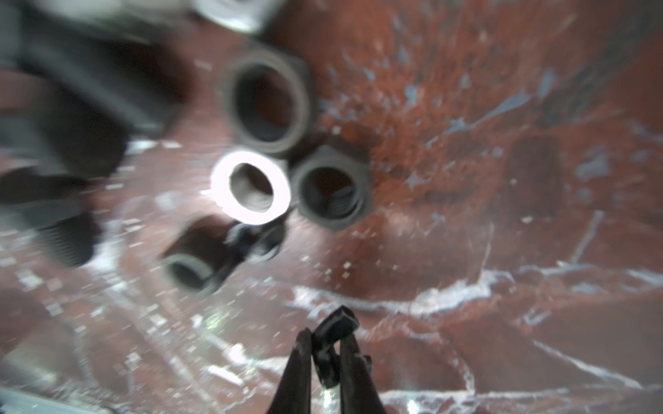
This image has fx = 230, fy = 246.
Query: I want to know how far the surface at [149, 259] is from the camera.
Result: 0.116 metres, roughly.
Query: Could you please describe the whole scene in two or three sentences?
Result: A reddish-brown, marble-patterned surface with white veins holds a loose group of metal nuts and other hardware, with dark bolt-like parts at the left. At the bottom edge, dark gripper tips are next to a small black object. The picture is somewhat blurry, and there are bright reflections on the surface.
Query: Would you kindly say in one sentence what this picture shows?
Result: The picture shows assorted metal nuts and dark bolt-like hardware on a reddish-brown, marble-patterned surface, with dark gripper tips at the bottom edge.
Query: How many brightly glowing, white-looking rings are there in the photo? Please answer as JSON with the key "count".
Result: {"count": 1}
